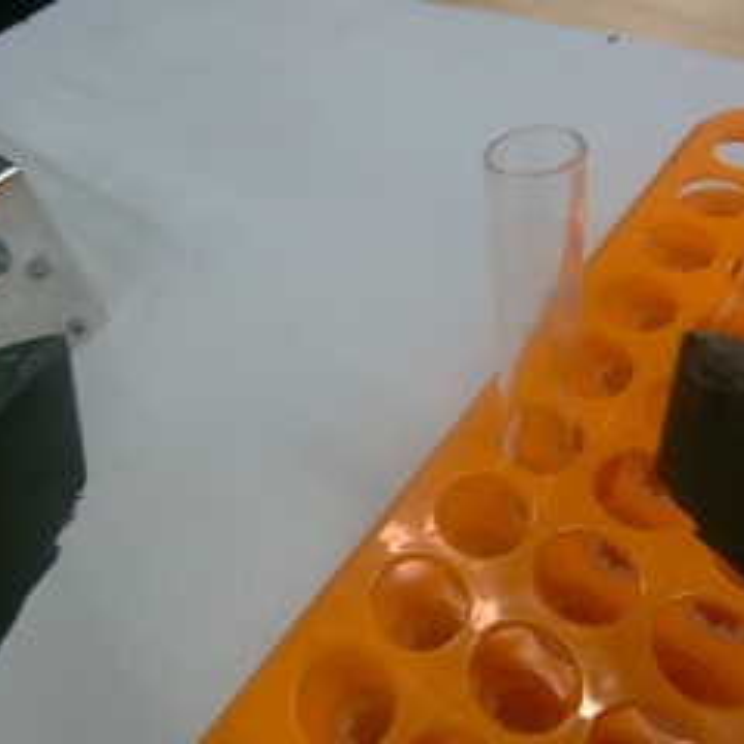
- I'd like the distance from the camera to the orange plastic rack @ (x=528, y=615). A rough figure will do.
- The camera is separated from the orange plastic rack @ (x=528, y=615) by 12 cm.
- How far apart are the orange plastic rack @ (x=528, y=615) and the tube @ (x=534, y=162) in real space, point to point? A rough figure will do.
- The actual distance between the orange plastic rack @ (x=528, y=615) and the tube @ (x=534, y=162) is close to 8 cm.
- Would you say the tube @ (x=534, y=162) is wider than 3 cm?
- no
